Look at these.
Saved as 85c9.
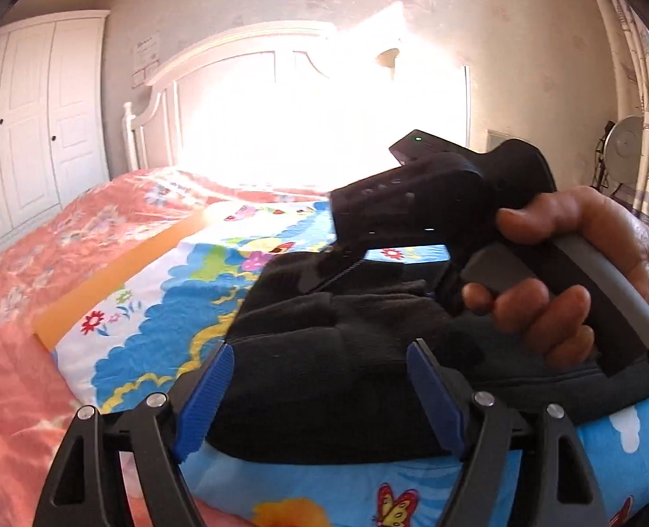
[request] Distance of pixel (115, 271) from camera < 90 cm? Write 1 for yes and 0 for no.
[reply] 1
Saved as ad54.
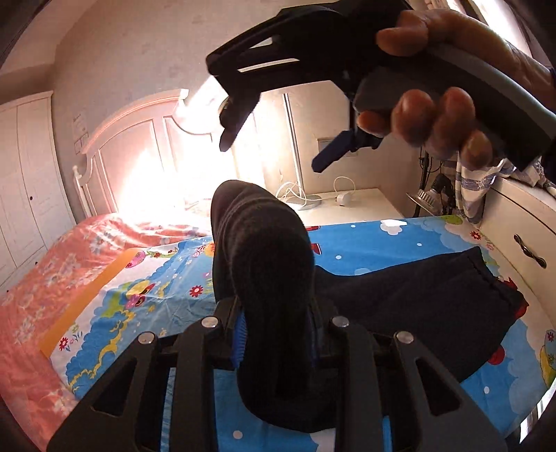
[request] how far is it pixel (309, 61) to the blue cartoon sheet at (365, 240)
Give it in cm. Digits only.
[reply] 44.6
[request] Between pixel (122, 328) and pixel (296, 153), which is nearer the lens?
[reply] pixel (122, 328)
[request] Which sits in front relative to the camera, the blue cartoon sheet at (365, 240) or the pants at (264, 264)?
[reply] pants
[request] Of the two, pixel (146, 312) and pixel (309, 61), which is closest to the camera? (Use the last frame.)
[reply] pixel (309, 61)
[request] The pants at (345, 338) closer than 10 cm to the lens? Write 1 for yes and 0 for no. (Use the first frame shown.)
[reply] 0
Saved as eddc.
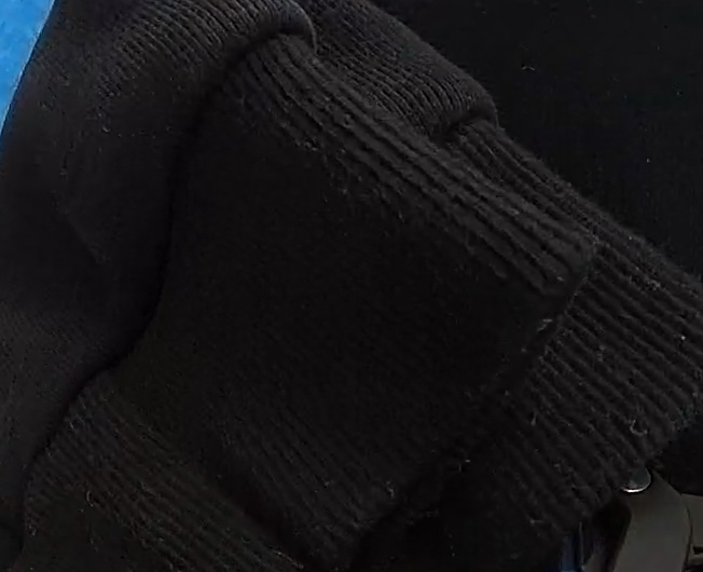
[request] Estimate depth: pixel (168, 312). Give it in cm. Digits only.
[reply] 10.5
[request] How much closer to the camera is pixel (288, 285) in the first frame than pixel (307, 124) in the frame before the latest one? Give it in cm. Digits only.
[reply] 60.5
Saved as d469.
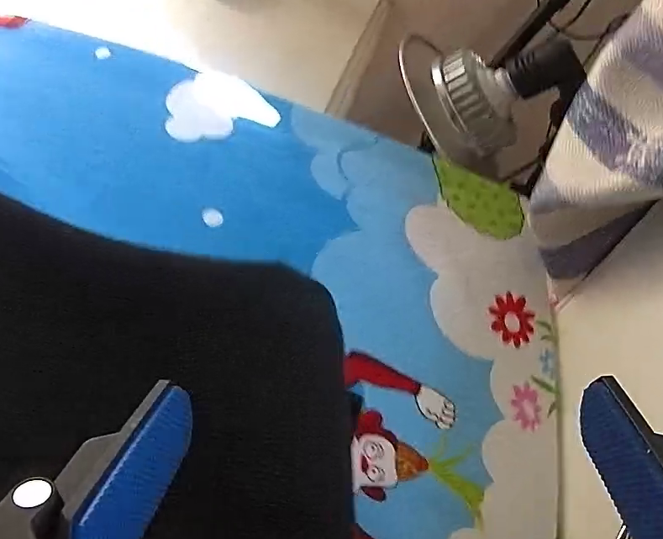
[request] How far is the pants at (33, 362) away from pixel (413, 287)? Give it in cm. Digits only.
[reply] 22.0
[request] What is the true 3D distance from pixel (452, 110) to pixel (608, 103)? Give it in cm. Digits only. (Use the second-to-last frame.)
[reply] 2.8
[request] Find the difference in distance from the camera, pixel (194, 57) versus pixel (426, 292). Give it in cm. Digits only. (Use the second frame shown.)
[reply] 49.0
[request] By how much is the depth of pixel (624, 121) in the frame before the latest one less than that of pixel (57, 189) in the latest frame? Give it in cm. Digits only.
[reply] 18.3
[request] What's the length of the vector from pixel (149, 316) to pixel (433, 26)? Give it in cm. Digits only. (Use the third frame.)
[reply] 7.1
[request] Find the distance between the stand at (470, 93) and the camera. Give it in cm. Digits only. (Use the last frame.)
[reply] 44.2
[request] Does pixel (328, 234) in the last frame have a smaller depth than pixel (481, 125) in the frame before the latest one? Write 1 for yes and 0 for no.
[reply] 0
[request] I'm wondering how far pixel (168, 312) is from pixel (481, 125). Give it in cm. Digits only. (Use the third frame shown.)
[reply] 5.7
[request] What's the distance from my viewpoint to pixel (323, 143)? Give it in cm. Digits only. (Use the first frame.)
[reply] 91.7
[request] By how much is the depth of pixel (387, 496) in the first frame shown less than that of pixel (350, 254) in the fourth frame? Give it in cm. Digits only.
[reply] 20.2
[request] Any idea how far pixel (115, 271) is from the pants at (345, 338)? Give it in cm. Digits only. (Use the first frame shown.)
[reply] 42.8
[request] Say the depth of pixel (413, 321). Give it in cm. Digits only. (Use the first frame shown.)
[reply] 15.4
